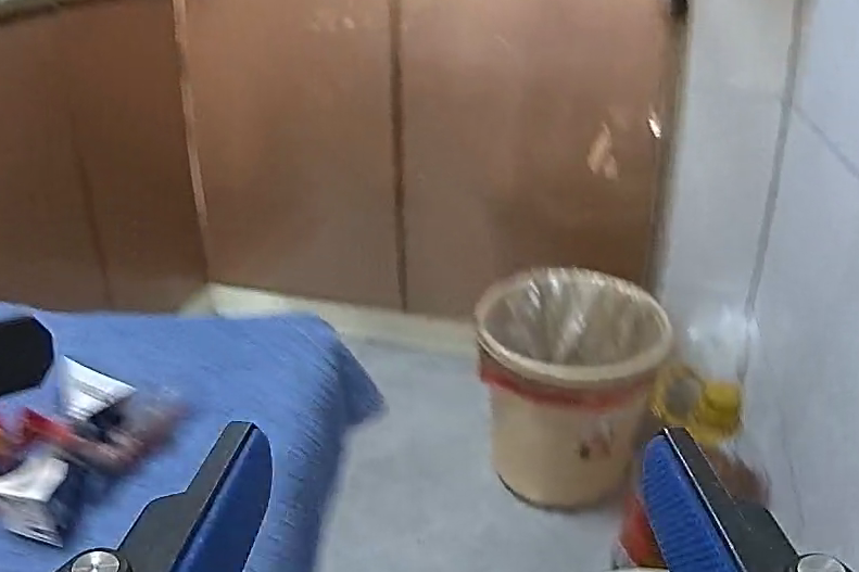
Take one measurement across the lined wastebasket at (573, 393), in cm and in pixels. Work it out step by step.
True size: about 37.3 cm
Opposite edges: (573, 268), (573, 510)
Size in the image = 510 - 268 = 242 px
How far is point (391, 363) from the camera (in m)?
1.317
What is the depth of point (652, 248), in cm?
114.3
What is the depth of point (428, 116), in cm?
113.0
